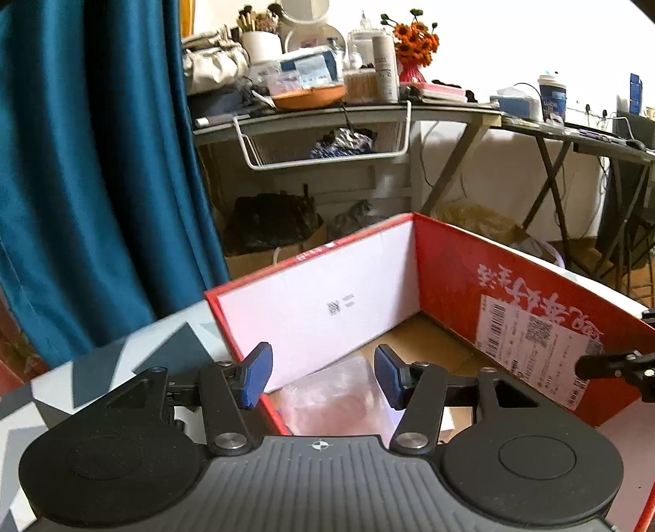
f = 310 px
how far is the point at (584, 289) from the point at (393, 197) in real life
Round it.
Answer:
roughly 42in
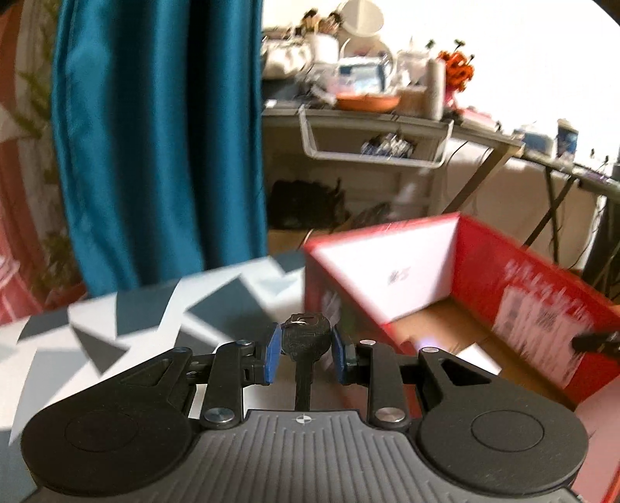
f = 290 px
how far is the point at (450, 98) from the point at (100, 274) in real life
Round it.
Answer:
roughly 48in
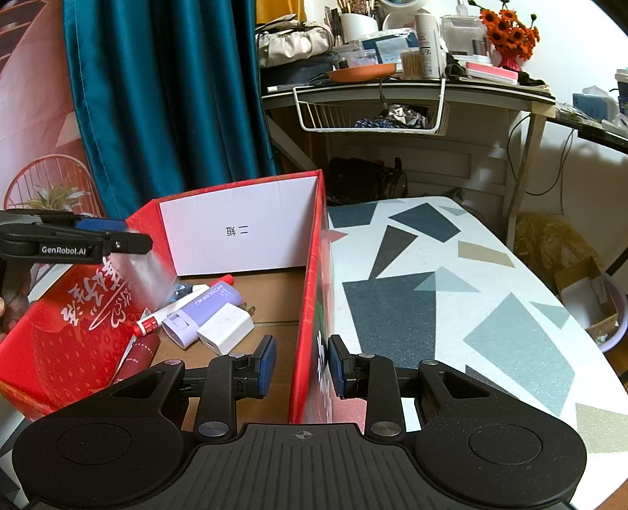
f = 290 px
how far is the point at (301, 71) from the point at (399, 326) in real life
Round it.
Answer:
roughly 28in
